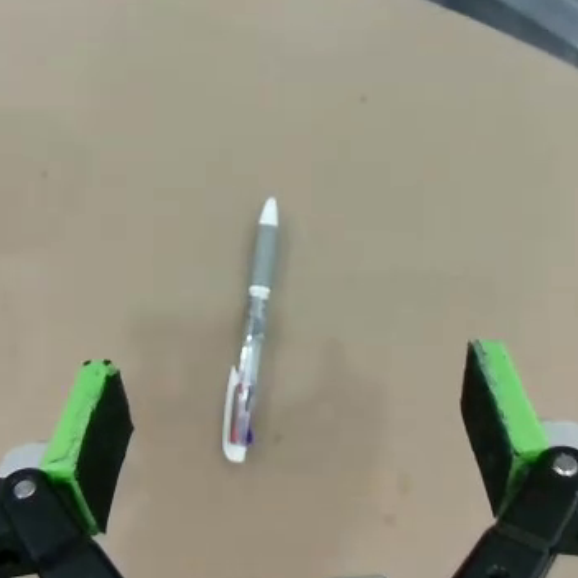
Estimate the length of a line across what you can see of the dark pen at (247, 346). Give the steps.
Physical span ≈ 14.2 cm
Edges: (233, 461), (267, 200)
Span in the image = √((267 - 233)² + (461 - 200)²) = 263 px
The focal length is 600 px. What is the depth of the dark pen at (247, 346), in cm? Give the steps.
Distance from the camera = focal length × physical span / span in the image = 600 × 14.2 / 263 = 32.4 cm
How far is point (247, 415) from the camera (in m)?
0.302
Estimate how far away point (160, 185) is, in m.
0.327
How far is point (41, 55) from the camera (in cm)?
33.3
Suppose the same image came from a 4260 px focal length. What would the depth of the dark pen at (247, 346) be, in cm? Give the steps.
Distance from the camera = focal length × physical span / span in the image = 4260 × 14.2 / 263 = 230.0 cm
